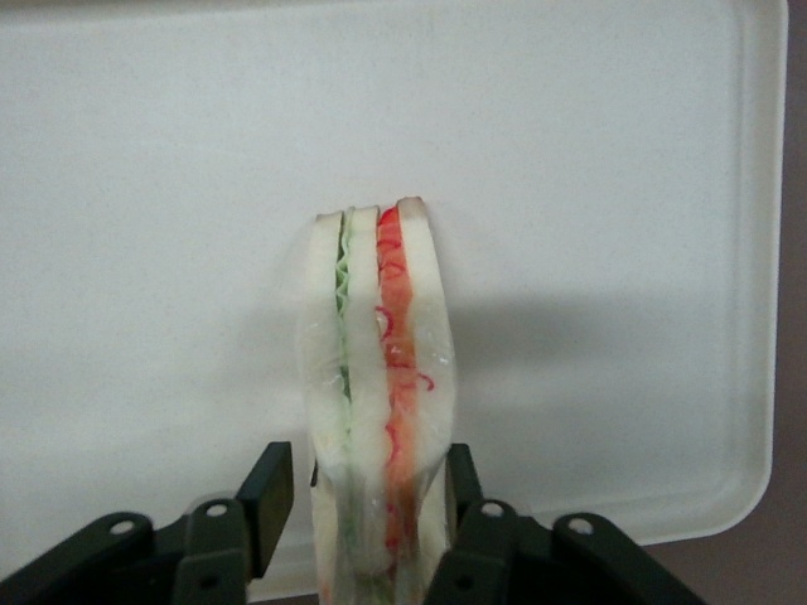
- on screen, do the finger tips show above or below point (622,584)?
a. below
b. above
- b.
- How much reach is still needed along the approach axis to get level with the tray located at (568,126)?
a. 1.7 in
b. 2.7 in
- b.
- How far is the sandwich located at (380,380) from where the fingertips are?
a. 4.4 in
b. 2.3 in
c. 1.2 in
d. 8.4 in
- c.
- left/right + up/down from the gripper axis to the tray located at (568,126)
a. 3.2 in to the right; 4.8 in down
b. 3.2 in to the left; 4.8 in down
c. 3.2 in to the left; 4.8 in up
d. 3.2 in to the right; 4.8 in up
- d.
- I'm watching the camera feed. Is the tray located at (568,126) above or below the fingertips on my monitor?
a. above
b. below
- a.
